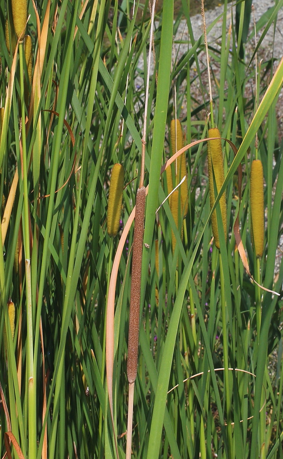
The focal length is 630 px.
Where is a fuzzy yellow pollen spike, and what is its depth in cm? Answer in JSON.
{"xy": [115, 200], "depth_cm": 86.3}
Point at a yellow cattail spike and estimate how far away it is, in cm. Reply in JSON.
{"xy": [219, 180], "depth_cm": 85.3}
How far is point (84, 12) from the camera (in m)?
0.97
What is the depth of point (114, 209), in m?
0.87
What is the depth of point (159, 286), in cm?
102.6
